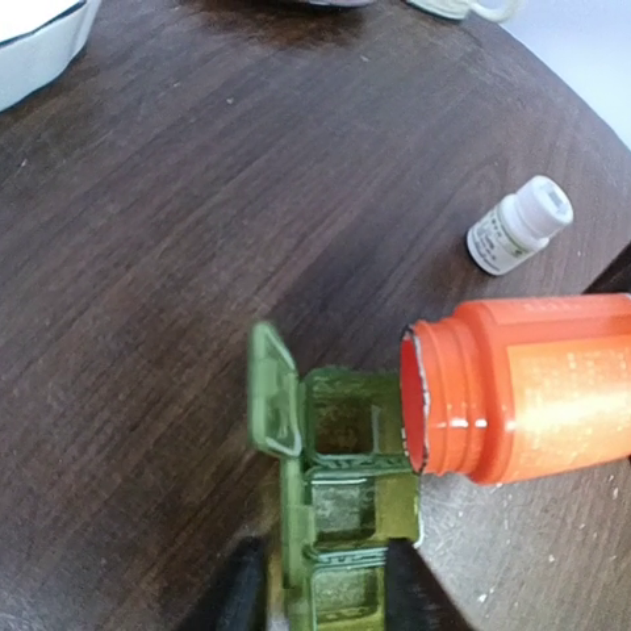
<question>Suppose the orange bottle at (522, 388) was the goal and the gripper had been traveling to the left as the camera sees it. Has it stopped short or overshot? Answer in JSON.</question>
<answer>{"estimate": "overshot"}</answer>
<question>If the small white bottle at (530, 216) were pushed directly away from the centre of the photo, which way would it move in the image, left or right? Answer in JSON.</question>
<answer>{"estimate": "right"}</answer>
